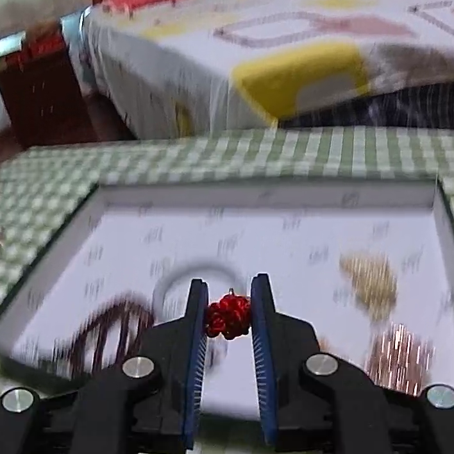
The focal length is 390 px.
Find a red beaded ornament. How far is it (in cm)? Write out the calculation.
Pixel: (228, 319)
Endpoints: (227, 292), (227, 340)
Size in the image = 340 − 292 = 48 px
Real size ≈ 1.5 cm
Distance from the camera = focal length × real size ÷ size in the image = 390 × 1.5 ÷ 48 = 12.2 cm
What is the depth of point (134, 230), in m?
0.37
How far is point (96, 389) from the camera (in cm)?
6.9
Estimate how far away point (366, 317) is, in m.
0.24
